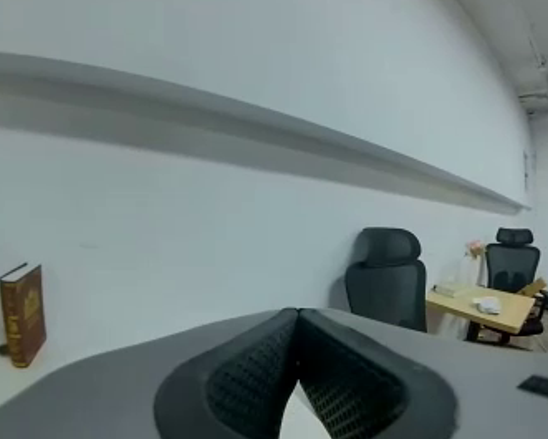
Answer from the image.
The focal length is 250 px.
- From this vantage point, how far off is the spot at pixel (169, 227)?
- About 29.2 in
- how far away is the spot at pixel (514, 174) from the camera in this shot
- About 86.7 in
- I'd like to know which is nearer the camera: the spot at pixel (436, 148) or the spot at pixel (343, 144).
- The spot at pixel (343, 144)
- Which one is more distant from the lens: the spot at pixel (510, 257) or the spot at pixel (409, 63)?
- The spot at pixel (510, 257)
